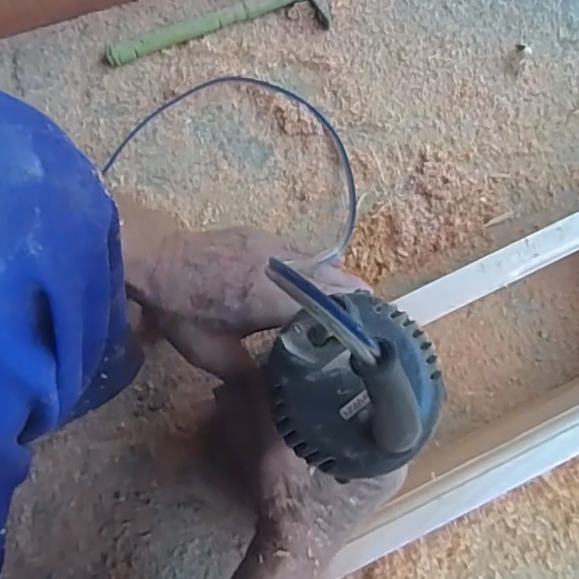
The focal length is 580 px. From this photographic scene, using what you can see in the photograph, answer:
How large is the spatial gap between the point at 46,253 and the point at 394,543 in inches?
13.05

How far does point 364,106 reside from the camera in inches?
22.82

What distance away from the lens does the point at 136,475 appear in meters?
0.54

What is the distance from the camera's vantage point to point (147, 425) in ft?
1.80

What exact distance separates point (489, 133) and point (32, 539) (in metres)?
0.57

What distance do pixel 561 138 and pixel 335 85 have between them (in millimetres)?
233

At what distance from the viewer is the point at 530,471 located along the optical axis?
1.387 feet

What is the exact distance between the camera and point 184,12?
59.4 cm

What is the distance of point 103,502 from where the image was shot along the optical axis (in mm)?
543

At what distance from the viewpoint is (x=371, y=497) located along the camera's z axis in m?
0.36

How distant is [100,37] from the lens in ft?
1.95

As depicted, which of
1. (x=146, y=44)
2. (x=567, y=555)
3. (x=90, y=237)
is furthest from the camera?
(x=146, y=44)

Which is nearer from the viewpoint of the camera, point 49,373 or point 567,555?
point 49,373

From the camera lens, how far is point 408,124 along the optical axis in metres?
0.58

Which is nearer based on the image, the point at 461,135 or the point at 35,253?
the point at 35,253

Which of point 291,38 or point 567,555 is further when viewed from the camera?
point 291,38

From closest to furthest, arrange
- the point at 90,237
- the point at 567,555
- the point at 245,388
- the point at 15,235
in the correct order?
the point at 15,235 → the point at 90,237 → the point at 245,388 → the point at 567,555

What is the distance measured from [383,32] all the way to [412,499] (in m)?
0.45

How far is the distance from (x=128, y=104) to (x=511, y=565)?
0.56m

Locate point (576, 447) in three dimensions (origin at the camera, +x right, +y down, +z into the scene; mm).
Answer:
(200, 106, 426)

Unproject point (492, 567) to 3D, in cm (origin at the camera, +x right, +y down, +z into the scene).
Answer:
(17.0, 22.7, 52.5)

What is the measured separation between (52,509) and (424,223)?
0.42 metres

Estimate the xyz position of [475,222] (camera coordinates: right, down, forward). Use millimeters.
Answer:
(180, -68, 558)
